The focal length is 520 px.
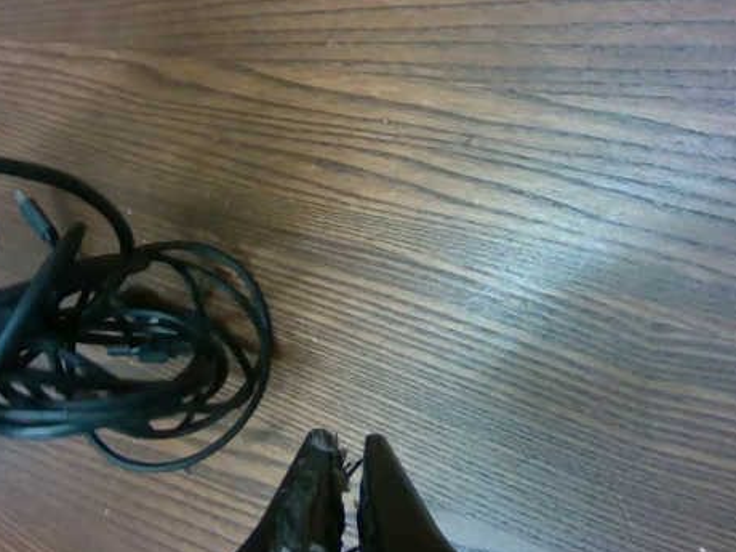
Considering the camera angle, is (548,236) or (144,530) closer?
(548,236)

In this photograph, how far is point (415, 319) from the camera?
213 mm

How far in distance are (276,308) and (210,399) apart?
5.7 centimetres

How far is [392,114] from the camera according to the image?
8.60 inches

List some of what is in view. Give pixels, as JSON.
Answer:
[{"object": "cables", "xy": [93, 344]}]

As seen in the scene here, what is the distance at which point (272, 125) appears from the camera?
9.52 inches

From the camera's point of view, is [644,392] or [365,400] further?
[365,400]

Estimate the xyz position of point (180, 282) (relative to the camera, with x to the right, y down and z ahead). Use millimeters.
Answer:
(-95, 3, 261)

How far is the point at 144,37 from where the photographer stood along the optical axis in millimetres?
274

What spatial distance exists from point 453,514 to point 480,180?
0.434 ft

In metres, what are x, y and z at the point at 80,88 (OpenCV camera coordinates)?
(-0.166, -0.108, 0.292)

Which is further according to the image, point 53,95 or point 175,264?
point 53,95

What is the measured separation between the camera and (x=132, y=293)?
10.73 inches

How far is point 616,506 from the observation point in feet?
0.602

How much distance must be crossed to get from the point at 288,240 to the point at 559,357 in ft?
0.408

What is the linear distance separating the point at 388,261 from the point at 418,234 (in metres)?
0.017

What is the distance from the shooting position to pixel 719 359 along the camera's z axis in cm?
17.2

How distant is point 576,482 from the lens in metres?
0.189
